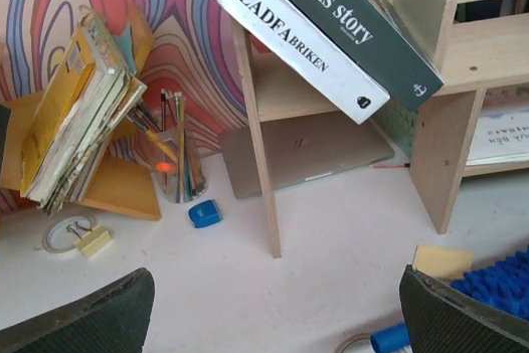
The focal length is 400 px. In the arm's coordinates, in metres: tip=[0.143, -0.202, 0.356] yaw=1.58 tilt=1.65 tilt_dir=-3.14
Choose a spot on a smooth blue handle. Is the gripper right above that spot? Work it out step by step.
Smooth blue handle: at (393, 339)
Spot straight below the gripper: below the image
Gap right in the image ≈ 0.085 m
Gap up in the image ≈ 0.091 m
Image right, in the arm's axes = (cos(yaw), sin(yaw)) = (cos(1.58), sin(1.58)) = (-0.009, 1.000)
Image up, in the arm's axes = (-sin(yaw), cos(yaw)) = (-1.000, -0.009)
Move = gap right × image right + gap up × image up = 0.085 × (-0.009, 1.000) + 0.091 × (-1.000, -0.009) = (-0.092, 0.084) m
Goal = tip + move = (0.143, -0.202) + (-0.092, 0.084) = (0.051, -0.118) m
Length of the move = √((-0.092)² + 0.084²) = 0.125 m
Lined up (within 0.02 m)? 0.125 ≥ 0.02, so no
